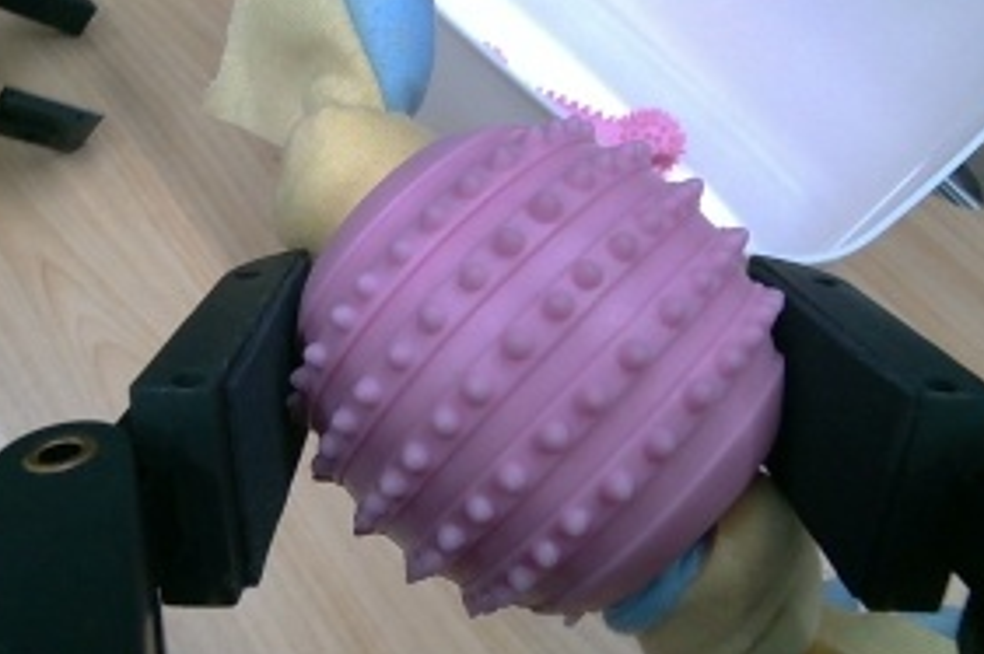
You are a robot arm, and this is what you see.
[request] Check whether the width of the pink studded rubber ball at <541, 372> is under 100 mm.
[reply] Yes
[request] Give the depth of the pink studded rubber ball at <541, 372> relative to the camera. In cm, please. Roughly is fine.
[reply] 7
